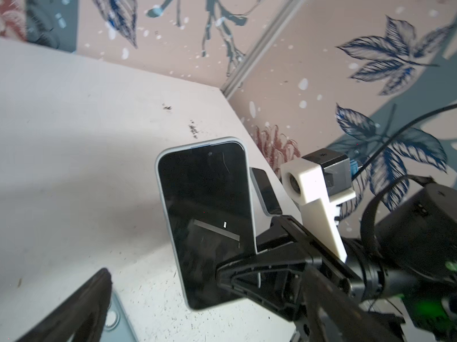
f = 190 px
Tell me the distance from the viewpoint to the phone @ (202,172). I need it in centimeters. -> About 15.3 cm
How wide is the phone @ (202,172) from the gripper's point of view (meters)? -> About 0.073 m
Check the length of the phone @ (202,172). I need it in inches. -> About 5.8 in
